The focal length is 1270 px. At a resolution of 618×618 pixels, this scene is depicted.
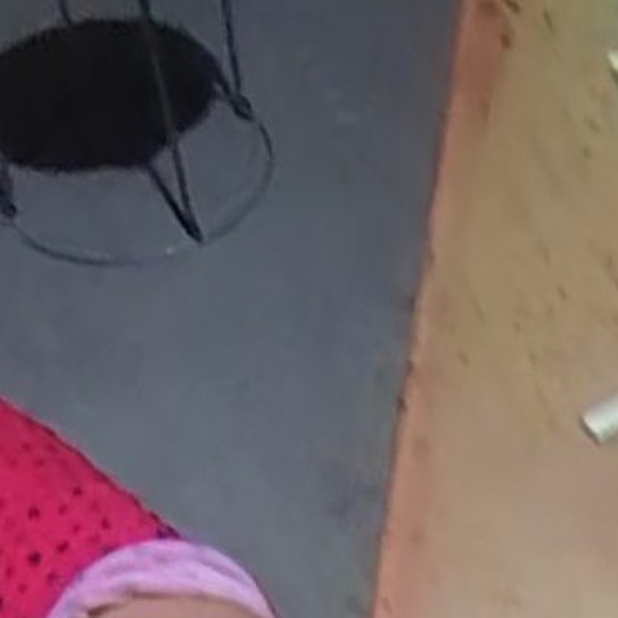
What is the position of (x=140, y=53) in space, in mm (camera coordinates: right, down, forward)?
(-193, -294, 1488)

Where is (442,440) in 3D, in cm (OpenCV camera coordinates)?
(4.1, 4.0, 38.4)

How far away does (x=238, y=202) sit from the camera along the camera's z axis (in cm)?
150.1

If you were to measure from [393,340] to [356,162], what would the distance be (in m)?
0.228

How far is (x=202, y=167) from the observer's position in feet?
4.943

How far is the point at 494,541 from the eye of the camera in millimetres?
354

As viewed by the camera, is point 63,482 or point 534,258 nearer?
point 63,482

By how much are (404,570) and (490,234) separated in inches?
5.40

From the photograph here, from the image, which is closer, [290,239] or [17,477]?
[17,477]

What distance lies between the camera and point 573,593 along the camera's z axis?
339 millimetres

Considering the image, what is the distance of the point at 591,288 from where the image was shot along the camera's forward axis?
0.420m

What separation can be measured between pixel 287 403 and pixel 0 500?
106.5cm

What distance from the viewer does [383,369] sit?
134.9 centimetres

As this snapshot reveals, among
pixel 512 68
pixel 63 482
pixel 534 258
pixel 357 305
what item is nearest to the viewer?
pixel 63 482

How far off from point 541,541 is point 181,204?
3.877ft

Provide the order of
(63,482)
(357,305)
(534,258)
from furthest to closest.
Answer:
(357,305)
(534,258)
(63,482)

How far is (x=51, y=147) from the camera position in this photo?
166.9 centimetres

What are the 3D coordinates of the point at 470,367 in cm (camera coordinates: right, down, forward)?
(5.2, 1.9, 40.6)

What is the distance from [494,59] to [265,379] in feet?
3.143

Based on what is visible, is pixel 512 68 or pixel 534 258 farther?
pixel 512 68

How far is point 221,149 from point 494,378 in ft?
3.775

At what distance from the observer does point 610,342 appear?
404 millimetres

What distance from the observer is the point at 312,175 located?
1478 millimetres
